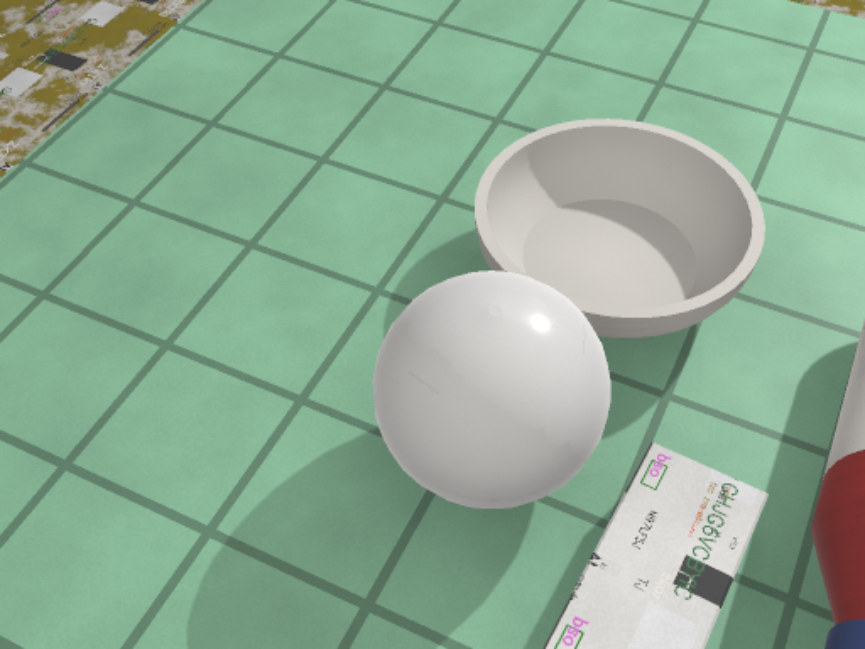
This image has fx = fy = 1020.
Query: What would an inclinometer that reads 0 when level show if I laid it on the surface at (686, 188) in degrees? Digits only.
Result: 55
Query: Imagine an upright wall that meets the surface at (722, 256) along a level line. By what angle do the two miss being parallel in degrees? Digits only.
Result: 41
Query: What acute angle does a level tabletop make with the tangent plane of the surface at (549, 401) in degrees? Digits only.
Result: 50
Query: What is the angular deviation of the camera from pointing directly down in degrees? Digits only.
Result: 40
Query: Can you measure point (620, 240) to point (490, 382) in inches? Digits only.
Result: 5
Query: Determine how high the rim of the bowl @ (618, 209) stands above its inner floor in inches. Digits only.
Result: 1
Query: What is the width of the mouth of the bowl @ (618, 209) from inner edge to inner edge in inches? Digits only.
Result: 3
